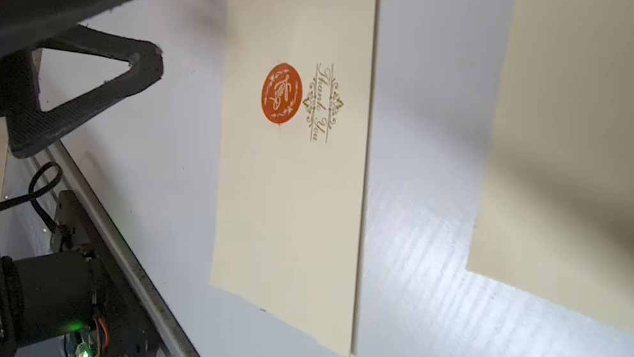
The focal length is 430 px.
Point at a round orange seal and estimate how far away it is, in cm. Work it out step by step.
Pixel: (280, 91)
Opposite edges: (274, 122), (289, 65)
Apparent size = sqrt((289 - 274)^2 + (122 - 65)^2) = 59 px
True size: about 3.0 cm
Distance = focal length * true size / apparent size = 430 * 3.0 / 59 = 21.9 cm
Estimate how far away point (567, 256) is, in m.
0.141
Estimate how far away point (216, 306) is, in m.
0.270
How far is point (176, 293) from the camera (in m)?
0.303
